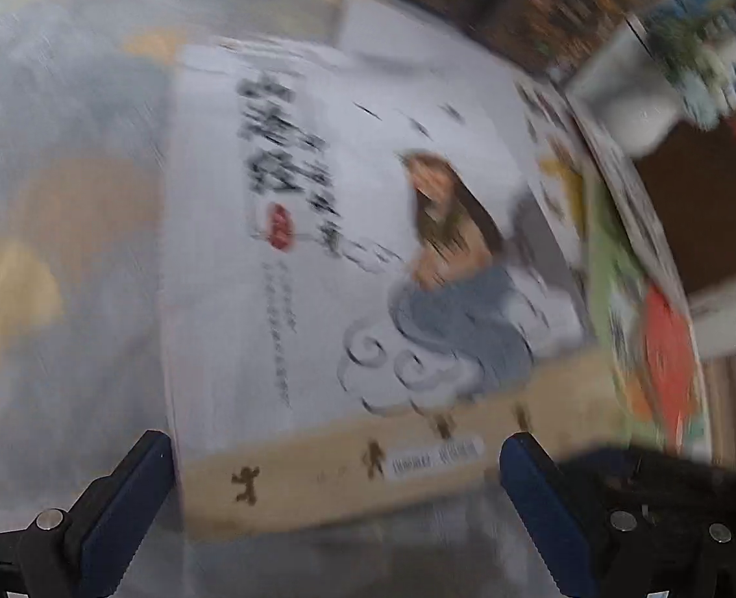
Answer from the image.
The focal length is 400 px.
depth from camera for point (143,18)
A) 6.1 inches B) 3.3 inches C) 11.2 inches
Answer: A
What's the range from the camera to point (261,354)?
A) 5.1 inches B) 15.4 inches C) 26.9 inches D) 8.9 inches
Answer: A
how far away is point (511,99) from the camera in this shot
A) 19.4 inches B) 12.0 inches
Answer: B
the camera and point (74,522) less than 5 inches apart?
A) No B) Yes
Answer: B
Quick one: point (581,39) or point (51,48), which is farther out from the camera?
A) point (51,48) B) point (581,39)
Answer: B
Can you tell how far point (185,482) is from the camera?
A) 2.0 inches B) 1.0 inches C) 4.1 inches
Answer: C
